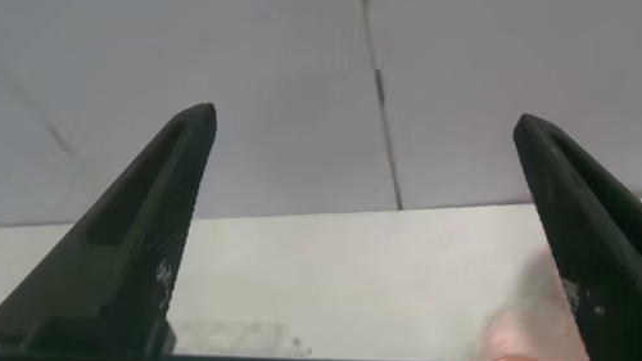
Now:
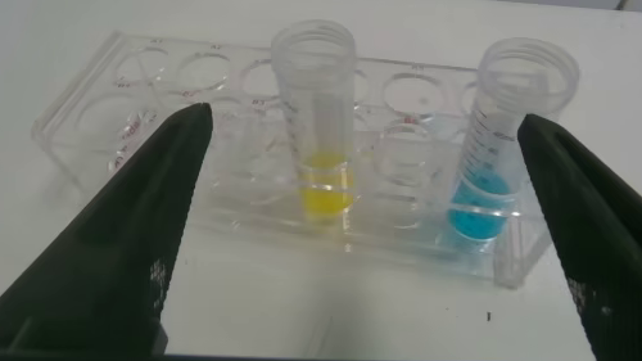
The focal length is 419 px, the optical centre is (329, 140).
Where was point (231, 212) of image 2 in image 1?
out of view
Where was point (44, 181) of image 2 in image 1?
out of view
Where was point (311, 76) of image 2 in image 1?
out of view
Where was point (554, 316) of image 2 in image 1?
out of view
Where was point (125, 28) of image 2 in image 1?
hidden
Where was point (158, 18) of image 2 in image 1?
hidden
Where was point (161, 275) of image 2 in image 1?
on the gripper
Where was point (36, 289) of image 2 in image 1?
on the gripper
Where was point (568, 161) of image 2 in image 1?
on the gripper
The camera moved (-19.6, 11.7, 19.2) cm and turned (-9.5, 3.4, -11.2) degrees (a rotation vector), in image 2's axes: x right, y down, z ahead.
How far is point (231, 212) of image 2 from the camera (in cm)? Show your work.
Match in image 1: out of view, so can't triangulate
Estimated depth ≈ 24.1 cm
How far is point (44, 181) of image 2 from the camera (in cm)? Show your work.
Match in image 1: out of view, so can't triangulate
Estimated depth ≈ 26.2 cm
